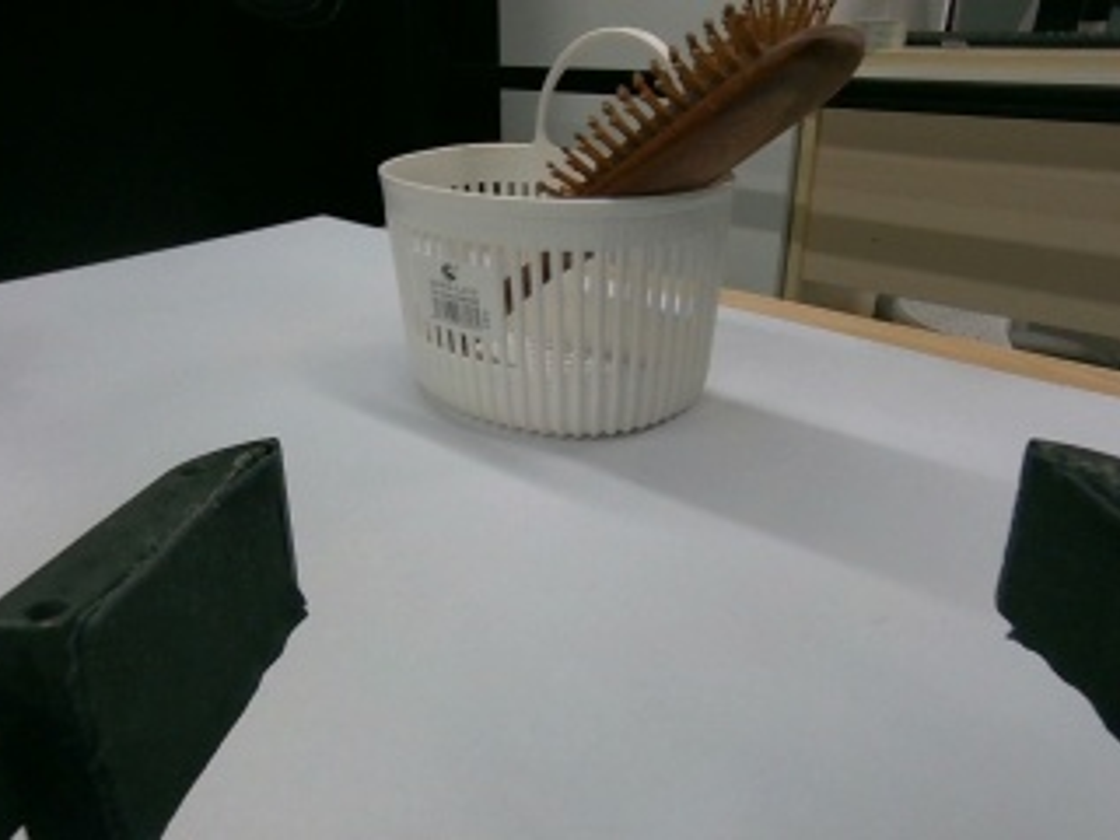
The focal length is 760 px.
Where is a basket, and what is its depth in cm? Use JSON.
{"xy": [554, 288], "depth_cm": 28.7}
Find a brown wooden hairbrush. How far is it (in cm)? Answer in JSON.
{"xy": [722, 99], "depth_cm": 23.9}
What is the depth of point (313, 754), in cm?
18.2
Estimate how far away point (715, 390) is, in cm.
36.8
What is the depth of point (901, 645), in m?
0.213
